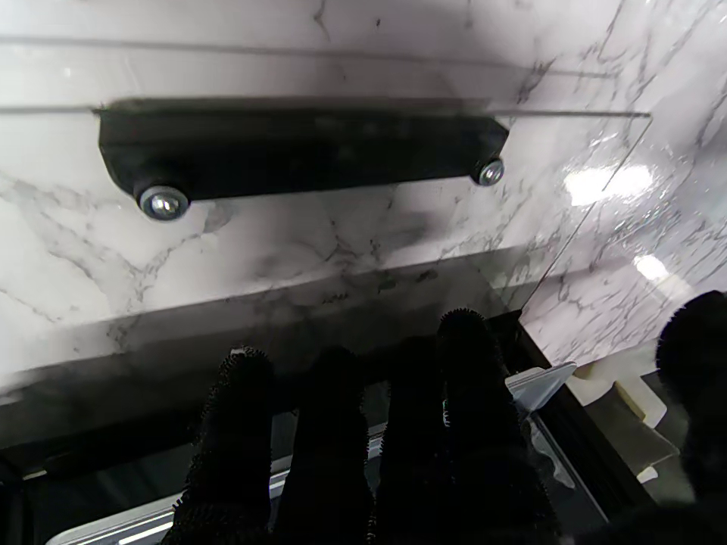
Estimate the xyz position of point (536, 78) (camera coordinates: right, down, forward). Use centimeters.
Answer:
(6.9, -7.7, 15.9)

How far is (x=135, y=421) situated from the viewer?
183mm

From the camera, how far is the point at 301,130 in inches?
4.63

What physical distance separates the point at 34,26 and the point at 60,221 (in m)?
0.056

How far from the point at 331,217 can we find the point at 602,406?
0.842m

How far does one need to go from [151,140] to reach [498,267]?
0.209m

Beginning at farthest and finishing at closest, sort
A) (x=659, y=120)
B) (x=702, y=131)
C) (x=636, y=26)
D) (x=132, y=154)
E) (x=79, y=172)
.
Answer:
1. (x=702, y=131)
2. (x=659, y=120)
3. (x=636, y=26)
4. (x=79, y=172)
5. (x=132, y=154)

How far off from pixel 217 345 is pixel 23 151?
11.5cm

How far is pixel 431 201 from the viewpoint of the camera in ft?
0.622

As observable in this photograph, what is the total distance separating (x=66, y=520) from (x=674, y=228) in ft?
1.416

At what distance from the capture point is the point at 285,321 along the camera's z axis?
0.702 feet

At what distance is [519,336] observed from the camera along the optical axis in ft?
0.814

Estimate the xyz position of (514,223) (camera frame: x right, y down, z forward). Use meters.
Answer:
(0.086, -0.028, 0.228)

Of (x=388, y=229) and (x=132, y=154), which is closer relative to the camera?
(x=132, y=154)

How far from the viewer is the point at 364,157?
0.413 ft

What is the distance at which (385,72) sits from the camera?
0.135 m

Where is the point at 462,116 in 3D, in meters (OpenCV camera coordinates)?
(0.039, -0.061, 0.159)

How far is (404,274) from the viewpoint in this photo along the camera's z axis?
224mm

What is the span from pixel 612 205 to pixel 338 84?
0.697ft

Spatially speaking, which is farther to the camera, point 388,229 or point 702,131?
point 702,131

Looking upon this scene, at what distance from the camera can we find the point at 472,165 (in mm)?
142

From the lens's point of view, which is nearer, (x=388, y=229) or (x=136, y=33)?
(x=136, y=33)

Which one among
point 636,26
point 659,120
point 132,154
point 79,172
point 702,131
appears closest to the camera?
point 132,154
